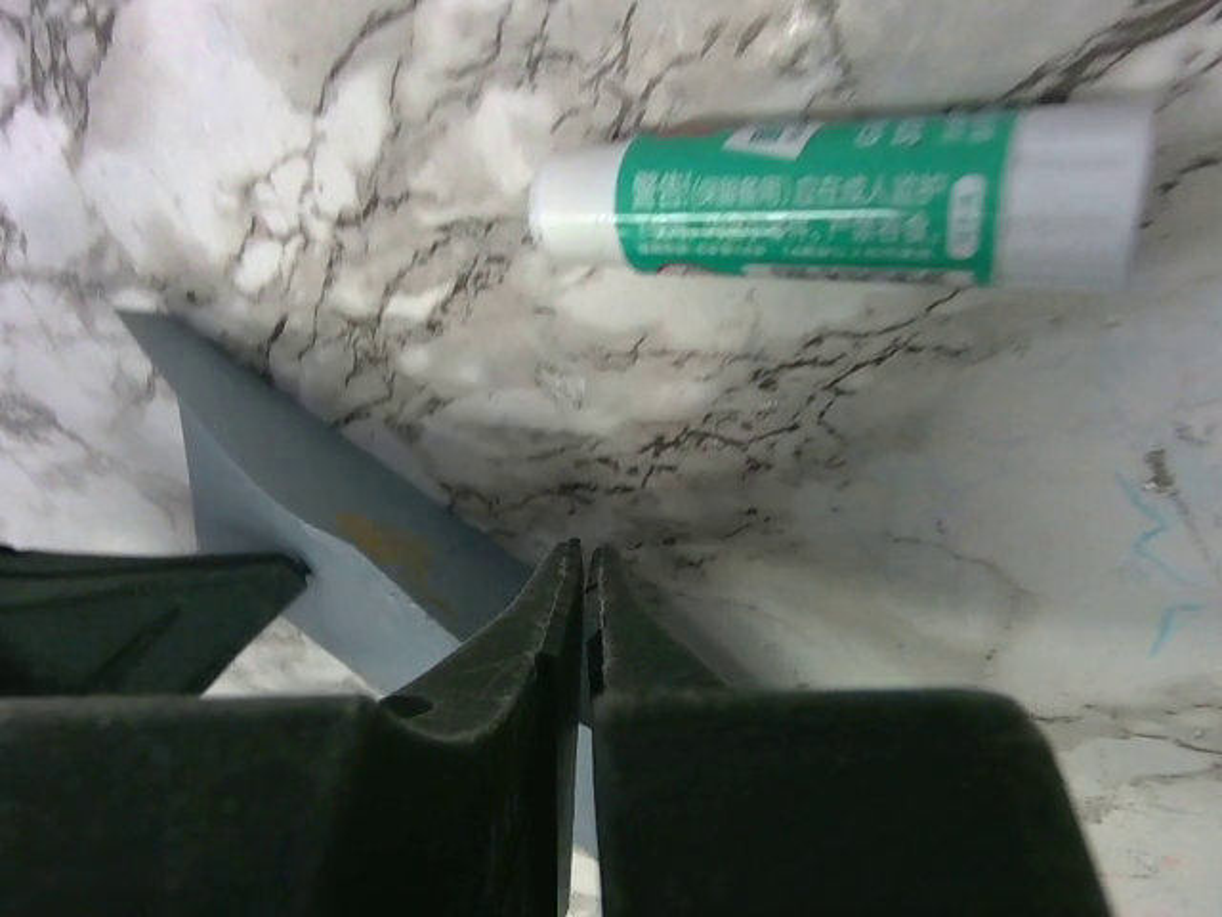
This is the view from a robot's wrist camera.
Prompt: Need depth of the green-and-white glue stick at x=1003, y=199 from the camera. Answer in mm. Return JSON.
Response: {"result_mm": 77}

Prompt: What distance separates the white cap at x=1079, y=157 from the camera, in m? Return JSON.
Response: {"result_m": 0.074}

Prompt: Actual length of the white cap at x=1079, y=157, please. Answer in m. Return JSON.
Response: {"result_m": 0.018}

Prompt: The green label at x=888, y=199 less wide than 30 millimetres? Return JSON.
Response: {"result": true}

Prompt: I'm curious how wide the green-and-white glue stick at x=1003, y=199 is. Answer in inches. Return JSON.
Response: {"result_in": 0.7}

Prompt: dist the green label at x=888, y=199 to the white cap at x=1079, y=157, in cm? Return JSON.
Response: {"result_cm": 1.8}

